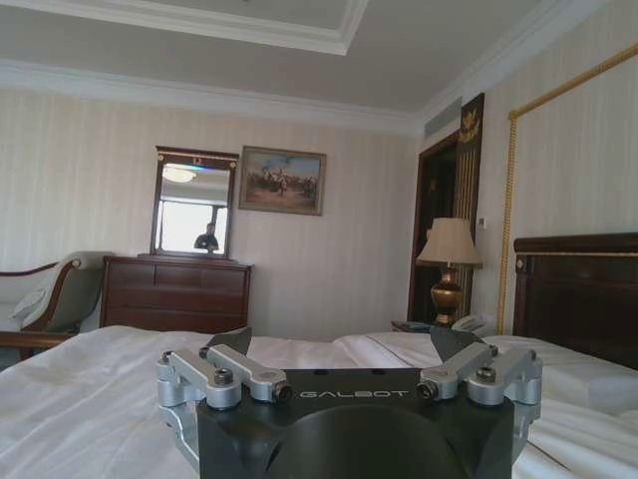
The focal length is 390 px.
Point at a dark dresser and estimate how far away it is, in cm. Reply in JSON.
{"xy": [174, 295], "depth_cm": 314.3}
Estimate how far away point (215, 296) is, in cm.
318.8
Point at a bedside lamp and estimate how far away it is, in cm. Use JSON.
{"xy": [448, 263], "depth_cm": 257.3}
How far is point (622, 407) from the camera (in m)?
1.224
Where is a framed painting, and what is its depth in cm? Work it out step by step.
Location: (281, 182)
Edges: (241, 177), (322, 184)
Span in the image = √((322 - 241)² + (184 - 177)²) = 81 px
Actual span ≈ 77.4 cm
Depth = focal length × actual span / span in the image = 390 × 77.4 / 81 = 372.7 cm
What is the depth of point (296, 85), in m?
3.458
